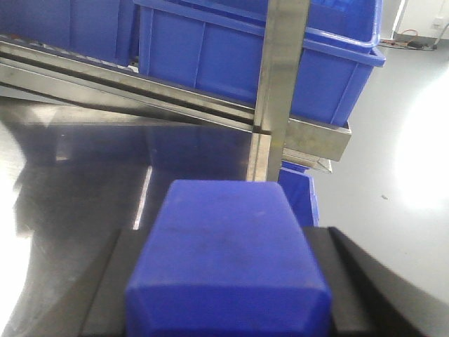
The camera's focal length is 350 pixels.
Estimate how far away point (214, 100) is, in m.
0.691
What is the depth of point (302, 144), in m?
0.703
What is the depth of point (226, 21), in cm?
63.1
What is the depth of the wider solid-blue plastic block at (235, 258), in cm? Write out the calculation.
Actual size ≈ 3.9 cm
Edges: (139, 258), (313, 258)
Size in pixels = 313 - 139 = 174 px
Distance = focal length × actual size / size in pixels = 350 × 3.9 / 174 = 7.8 cm
